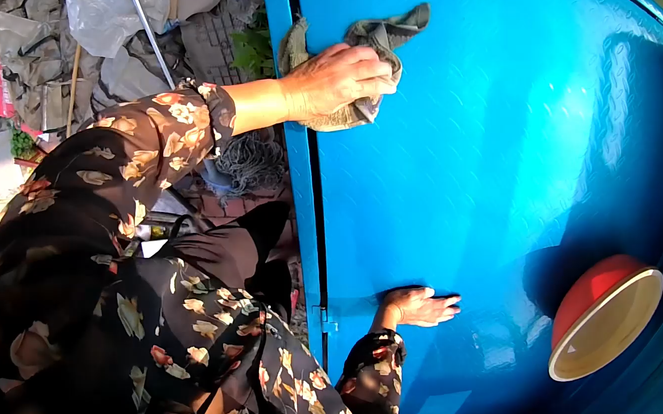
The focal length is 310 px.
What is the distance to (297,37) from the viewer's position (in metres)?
0.369

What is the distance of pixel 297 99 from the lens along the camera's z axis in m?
0.358

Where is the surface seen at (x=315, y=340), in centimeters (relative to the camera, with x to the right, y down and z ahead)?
(-3.1, 34.5, 74.8)

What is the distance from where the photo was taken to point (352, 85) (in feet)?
1.179

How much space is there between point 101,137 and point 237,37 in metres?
0.430

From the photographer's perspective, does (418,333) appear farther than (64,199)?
Yes

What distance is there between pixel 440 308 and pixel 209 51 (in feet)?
3.197

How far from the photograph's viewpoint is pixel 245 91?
0.320 meters

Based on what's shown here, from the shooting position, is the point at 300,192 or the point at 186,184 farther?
the point at 186,184

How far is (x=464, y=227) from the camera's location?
516 mm

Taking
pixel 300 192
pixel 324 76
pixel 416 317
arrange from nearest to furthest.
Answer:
pixel 324 76, pixel 300 192, pixel 416 317

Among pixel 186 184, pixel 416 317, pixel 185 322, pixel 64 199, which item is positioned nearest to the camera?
pixel 64 199

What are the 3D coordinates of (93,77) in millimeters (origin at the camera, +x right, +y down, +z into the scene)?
(-902, -546, 865)

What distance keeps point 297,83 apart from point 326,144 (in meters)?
0.127

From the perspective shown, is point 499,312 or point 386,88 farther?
point 499,312

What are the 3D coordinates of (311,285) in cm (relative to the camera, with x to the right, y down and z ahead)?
(-4.0, 16.8, 64.6)

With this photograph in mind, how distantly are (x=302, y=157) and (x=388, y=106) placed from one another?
16.4 cm

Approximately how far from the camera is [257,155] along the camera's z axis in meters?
1.097

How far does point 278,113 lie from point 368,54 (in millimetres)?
143

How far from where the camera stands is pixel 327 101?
36.4 cm

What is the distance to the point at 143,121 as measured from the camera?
0.772ft

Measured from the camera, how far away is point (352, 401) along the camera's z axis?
0.355 metres

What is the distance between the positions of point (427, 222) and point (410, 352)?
15.08 inches
